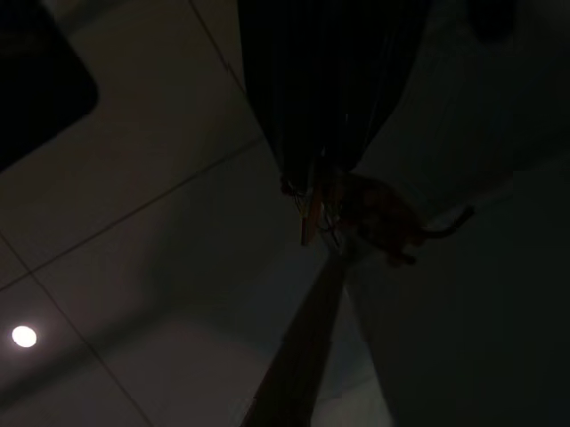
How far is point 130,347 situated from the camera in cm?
80.5

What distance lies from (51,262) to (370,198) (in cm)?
85.8

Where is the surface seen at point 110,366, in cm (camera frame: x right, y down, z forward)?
(-40.7, 34.5, 81.8)

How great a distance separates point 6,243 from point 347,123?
92.5cm

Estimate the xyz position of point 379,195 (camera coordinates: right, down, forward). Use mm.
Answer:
(29, -7, 110)

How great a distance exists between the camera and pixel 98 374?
824 mm

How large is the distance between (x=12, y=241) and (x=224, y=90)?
565 mm

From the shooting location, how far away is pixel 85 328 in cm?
79.7

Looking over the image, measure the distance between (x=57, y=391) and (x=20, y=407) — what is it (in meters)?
0.110

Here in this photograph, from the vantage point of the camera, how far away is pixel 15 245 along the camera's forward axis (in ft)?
2.474

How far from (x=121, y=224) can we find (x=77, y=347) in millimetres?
328

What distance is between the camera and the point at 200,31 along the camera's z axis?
0.614 m

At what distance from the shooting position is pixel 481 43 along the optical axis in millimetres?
600

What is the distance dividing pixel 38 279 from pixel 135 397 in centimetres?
35.1

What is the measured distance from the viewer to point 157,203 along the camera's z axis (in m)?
0.709

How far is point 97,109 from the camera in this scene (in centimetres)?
66.6

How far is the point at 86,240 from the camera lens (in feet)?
2.462

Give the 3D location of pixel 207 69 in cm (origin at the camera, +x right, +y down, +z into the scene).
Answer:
(-13.9, -26.8, 63.0)
